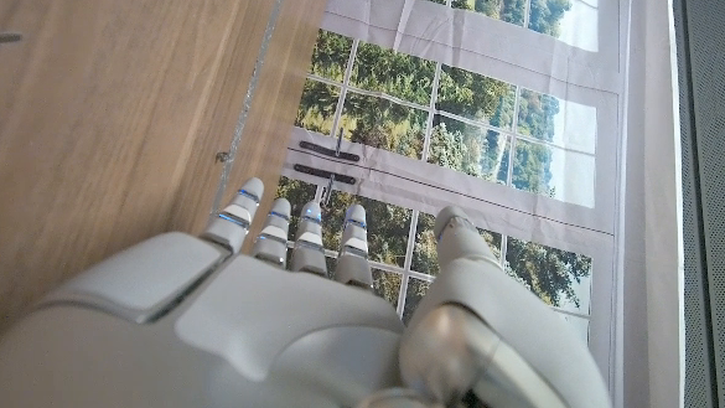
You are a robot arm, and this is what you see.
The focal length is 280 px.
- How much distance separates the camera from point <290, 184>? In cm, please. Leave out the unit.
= 54.1
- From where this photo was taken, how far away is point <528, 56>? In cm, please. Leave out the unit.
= 68.7
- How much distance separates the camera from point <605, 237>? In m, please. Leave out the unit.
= 0.619
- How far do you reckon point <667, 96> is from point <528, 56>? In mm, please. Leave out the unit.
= 362
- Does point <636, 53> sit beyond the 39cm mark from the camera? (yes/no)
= yes
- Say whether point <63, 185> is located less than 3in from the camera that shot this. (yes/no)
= no
